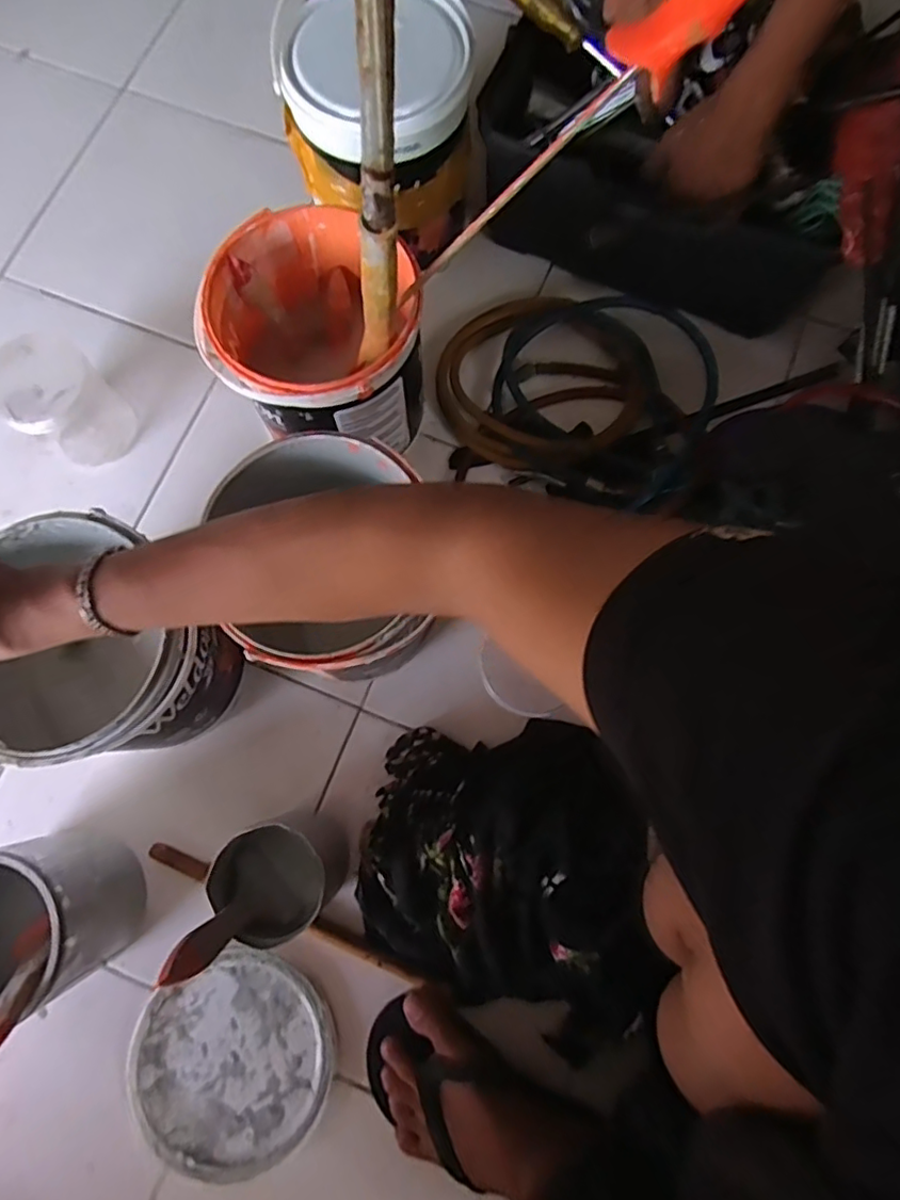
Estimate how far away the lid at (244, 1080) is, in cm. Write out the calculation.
Edge pixels: (231, 947), (231, 1183)
Actual size: about 20.6 cm
Size in pixels = 1183 - 947 = 236 px
Focal length: about 610 px
Distance from the camera = focal length * actual size / size in pixels = 610 * 20.6 / 236 = 53.2 cm
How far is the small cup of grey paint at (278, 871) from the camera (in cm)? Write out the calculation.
Edge pixels: (206, 879), (346, 879)
Actual size: about 11.9 cm
Size in pixels = 346 - 206 = 140 px
Distance from the camera = focal length * actual size / size in pixels = 610 * 11.9 / 140 = 51.9 cm
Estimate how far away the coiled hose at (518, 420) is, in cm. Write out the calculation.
Edge pixels: (435, 392), (719, 392)
Actual size: about 29.9 cm
Size in pixels = 719 - 435 = 284 px
Distance from the camera = focal length * actual size / size in pixels = 610 * 29.9 / 284 = 64.2 cm
